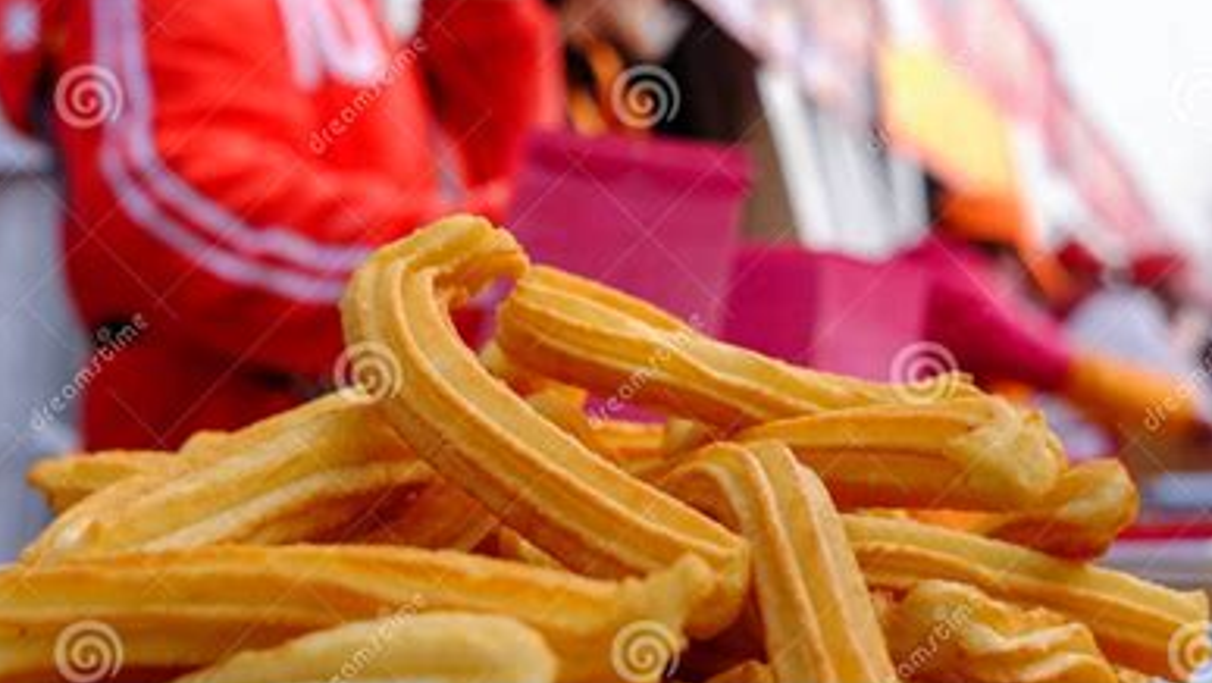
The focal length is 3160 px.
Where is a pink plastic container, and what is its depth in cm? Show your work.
Pixel: (637, 217)
Edges: (521, 183), (737, 245)
Size in pixels = √((737 - 521)² + (245 - 183)²) = 225 px
Real size ≈ 19.6 cm
Distance = focal length × real size / size in pixels = 3160 × 19.6 / 225 = 275.3 cm
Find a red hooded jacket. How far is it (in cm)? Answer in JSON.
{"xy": [248, 139], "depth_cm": 318.9}
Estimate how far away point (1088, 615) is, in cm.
214.3
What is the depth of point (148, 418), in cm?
316.0
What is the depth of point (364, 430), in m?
2.081
